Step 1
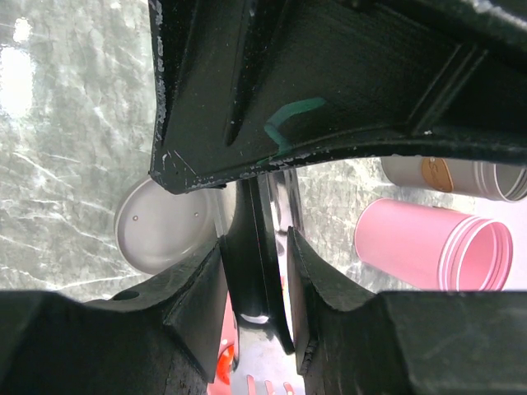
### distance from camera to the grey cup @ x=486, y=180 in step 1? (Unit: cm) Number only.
34.3

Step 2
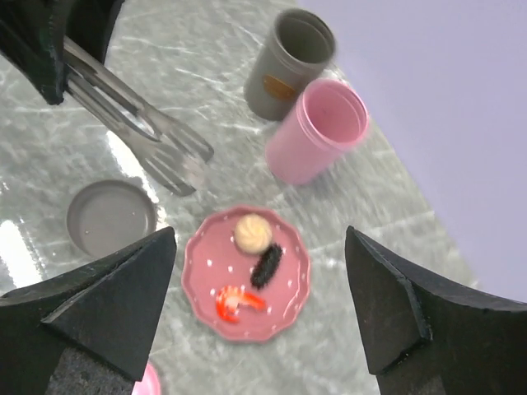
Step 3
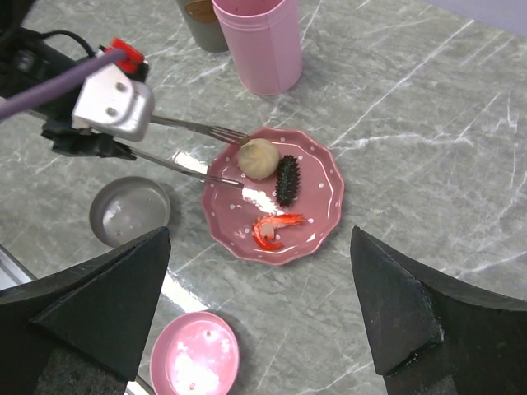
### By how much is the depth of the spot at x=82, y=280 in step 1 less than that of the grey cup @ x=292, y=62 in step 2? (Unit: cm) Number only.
14.8

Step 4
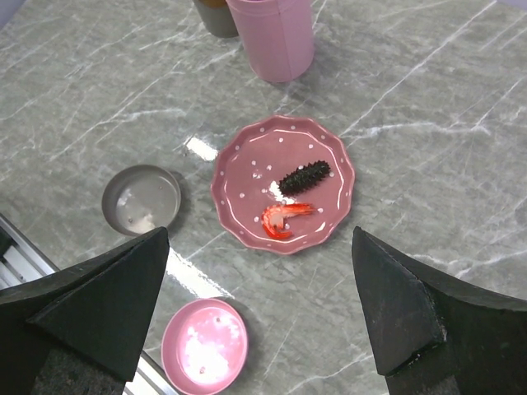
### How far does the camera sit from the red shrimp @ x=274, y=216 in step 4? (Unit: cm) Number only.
43.3

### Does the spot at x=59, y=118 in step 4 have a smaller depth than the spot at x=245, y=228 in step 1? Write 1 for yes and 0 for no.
0

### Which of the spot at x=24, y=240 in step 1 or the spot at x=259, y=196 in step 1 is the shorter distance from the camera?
spot at x=259, y=196 in step 1

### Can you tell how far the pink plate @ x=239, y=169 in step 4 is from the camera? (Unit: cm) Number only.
47.0

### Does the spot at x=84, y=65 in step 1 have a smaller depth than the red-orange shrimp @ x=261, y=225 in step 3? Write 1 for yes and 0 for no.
1

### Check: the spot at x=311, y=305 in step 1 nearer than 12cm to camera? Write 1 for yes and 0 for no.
1

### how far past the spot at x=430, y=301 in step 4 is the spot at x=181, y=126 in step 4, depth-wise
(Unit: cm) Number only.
44.1

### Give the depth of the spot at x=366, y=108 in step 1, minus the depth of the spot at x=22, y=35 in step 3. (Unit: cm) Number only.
-18.1

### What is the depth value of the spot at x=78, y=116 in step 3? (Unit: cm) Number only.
22.8

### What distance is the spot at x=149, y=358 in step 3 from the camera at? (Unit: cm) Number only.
42.6

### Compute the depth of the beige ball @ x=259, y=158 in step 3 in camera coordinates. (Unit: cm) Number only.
43.9

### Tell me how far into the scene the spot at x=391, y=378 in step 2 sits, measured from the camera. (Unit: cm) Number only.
9.2

